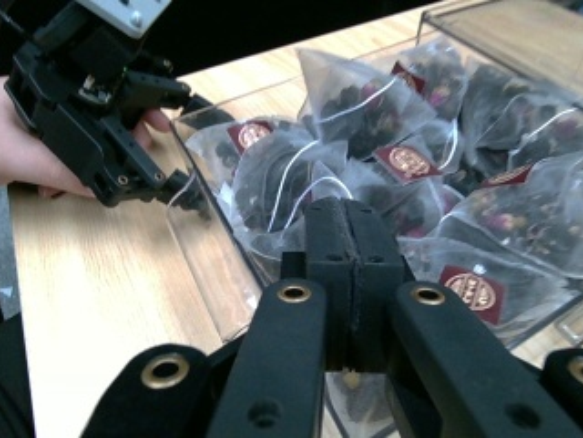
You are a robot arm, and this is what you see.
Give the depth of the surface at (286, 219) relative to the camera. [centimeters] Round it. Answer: about 15 cm
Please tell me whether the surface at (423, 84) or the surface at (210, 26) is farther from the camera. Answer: the surface at (210, 26)
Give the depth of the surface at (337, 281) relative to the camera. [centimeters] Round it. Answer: about 8 cm
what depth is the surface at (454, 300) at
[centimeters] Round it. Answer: about 7 cm
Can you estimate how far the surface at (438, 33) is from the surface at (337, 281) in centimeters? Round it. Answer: about 17 cm
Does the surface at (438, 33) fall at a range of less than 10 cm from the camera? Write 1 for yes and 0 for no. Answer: 0
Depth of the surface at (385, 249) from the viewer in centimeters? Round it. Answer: about 9 cm
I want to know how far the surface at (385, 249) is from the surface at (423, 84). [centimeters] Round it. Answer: about 11 cm
